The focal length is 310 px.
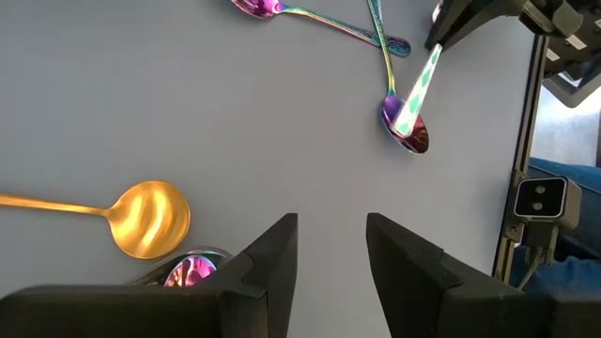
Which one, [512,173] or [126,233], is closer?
[126,233]

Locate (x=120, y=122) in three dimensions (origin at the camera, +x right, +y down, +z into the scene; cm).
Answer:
(-12.5, -3.4, 20.7)

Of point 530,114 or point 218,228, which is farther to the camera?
point 530,114

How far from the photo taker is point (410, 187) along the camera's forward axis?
0.950 ft

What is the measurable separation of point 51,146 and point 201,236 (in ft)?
0.36

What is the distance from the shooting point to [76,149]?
0.640 feet

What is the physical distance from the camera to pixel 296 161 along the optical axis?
0.25 m

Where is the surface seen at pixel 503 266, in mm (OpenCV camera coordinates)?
(212, 99, 318)

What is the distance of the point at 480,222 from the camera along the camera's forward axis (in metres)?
0.32

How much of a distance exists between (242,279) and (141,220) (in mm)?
157

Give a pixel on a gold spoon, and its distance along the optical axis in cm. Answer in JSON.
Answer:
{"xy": [141, 218], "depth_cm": 19.0}

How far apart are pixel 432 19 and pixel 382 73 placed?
0.11 meters

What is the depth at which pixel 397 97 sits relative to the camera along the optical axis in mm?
295

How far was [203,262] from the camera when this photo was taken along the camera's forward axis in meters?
0.20

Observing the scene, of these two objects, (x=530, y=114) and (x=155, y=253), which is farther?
(x=530, y=114)

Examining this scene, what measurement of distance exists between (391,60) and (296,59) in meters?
0.10

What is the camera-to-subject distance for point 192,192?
0.712ft

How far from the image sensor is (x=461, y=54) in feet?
1.14
